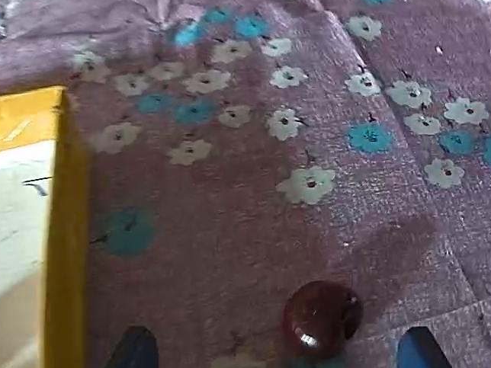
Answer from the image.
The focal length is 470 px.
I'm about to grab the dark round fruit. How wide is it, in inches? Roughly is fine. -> 1 inch
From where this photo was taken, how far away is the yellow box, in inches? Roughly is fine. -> 7 inches
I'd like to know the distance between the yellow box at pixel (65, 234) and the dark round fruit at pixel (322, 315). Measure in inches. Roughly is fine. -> 4 inches
